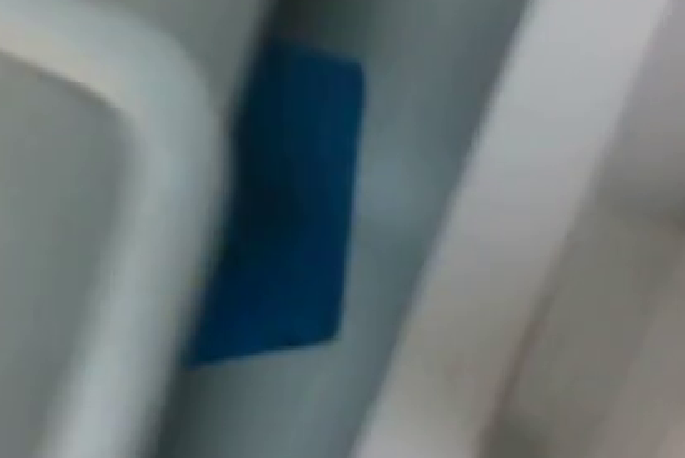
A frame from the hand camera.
(1) In the real world, how wide is the blue block? Reply in plain English.
Solution: About 0.022 meters.
(2) From end to end, how long is the blue block? Reply in plain English.
Solution: I'd put the blue block at 0.055 meters.
